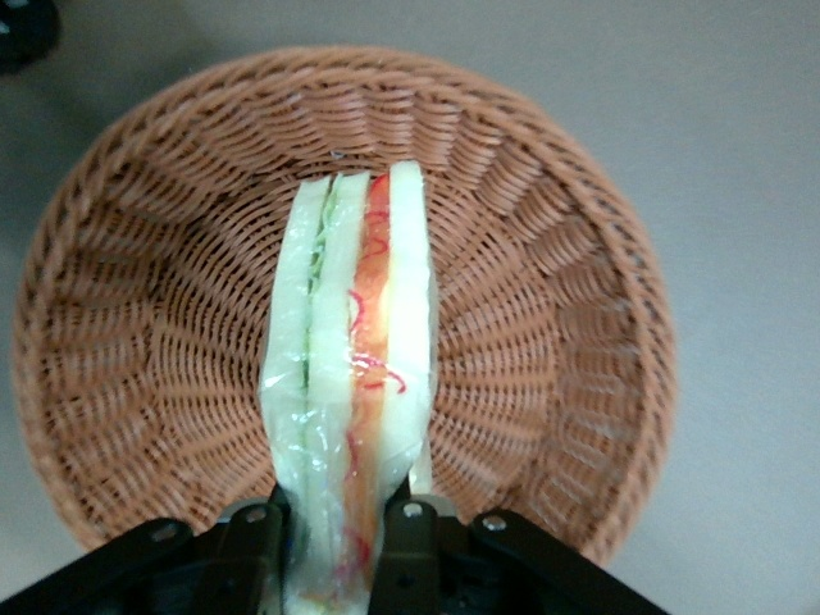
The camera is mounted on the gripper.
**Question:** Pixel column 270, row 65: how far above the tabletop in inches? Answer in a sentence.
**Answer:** It's 2.1 inches up.

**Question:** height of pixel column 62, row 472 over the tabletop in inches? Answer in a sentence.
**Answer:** It's 2.1 inches up.

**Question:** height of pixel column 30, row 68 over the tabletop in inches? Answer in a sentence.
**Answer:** It's 0.0 inches up.

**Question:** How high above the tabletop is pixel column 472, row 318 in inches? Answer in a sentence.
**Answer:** Its height is 0.7 inches.

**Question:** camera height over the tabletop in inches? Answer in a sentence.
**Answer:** It's 10.4 inches up.

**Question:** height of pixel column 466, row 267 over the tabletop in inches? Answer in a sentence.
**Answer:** It's 0.6 inches up.

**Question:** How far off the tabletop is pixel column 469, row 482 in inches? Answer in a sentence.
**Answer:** It's 0.6 inches up.

